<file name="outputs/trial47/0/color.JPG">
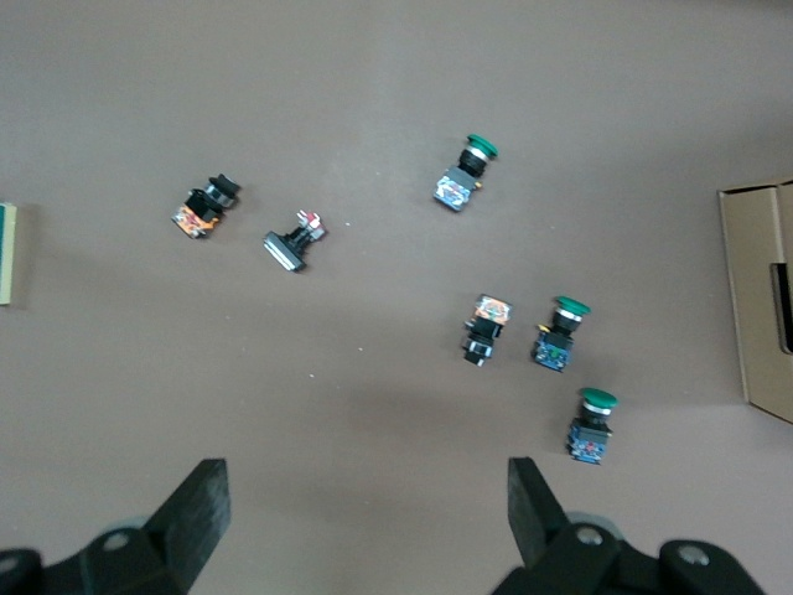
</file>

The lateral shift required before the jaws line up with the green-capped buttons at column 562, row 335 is 19.3 centimeters right.
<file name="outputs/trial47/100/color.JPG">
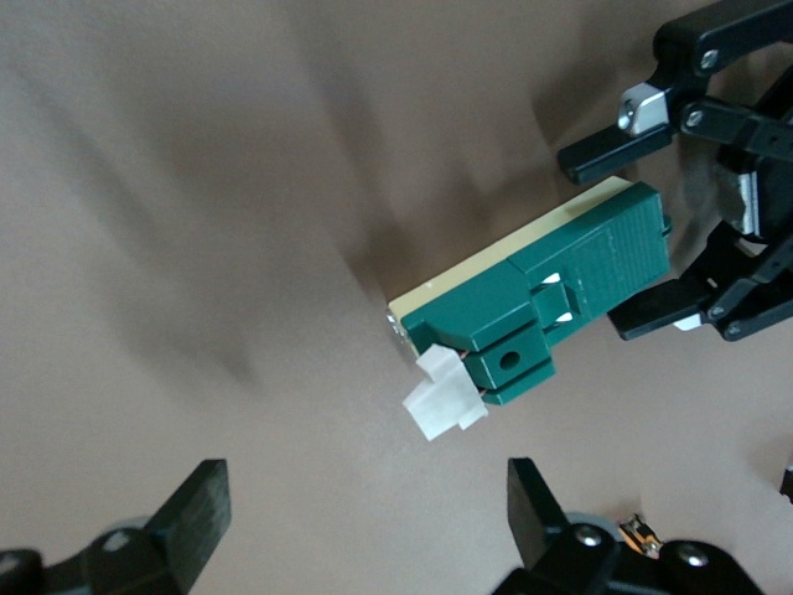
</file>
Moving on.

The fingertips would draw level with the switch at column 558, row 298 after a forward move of 4.1 centimeters.
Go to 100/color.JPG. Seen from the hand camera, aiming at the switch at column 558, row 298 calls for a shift up.
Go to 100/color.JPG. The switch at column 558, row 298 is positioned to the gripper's right.
